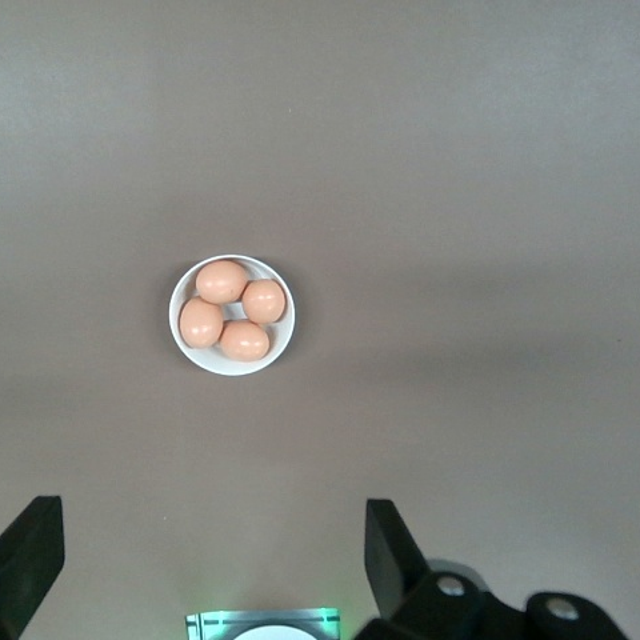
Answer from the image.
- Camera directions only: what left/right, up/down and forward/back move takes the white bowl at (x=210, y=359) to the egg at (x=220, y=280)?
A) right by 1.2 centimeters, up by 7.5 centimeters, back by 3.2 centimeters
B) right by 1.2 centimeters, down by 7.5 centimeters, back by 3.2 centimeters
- A
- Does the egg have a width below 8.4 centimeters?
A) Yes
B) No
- A
